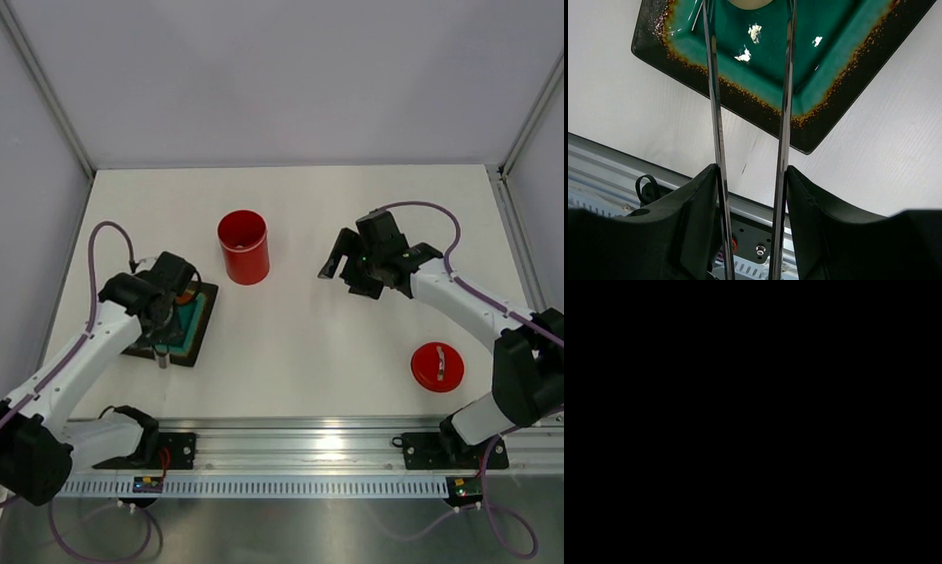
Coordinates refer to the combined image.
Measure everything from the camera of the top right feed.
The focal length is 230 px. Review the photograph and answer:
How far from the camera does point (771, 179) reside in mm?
280

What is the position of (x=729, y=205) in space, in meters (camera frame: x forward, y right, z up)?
(0.306, -0.035, -0.085)

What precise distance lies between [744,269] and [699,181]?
30.6 cm

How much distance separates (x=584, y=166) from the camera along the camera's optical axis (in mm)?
321

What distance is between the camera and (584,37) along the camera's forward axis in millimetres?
244

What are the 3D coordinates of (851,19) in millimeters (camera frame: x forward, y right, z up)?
(187, 79, 102)

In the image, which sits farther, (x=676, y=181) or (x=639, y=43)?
(x=676, y=181)

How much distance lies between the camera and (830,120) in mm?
218

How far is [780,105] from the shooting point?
226 millimetres

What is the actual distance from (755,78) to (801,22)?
0.210 ft

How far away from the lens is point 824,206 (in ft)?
0.268

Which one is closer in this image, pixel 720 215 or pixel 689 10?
pixel 689 10

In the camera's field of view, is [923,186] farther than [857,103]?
Yes

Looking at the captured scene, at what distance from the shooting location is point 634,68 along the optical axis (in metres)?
0.250

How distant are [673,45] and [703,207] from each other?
0.175m

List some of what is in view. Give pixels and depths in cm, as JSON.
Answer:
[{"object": "black tray", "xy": [825, 124], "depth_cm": 22.1}]

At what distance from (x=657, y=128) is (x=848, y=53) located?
0.225 m

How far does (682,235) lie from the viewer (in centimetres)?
7.2
